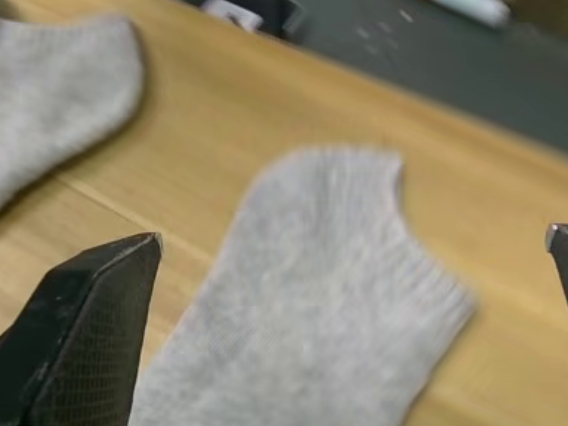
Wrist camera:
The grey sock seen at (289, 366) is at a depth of 18.8 centimetres.
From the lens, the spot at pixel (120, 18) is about 26.0 centimetres away.
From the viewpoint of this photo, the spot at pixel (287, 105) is 24.0 centimetres away.
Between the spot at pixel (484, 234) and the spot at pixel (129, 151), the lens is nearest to the spot at pixel (484, 234).
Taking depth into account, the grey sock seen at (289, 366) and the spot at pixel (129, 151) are 11.2 centimetres apart.
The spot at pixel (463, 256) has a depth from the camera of 20.0 centimetres.
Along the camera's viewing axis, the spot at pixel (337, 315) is 19.3 centimetres out.
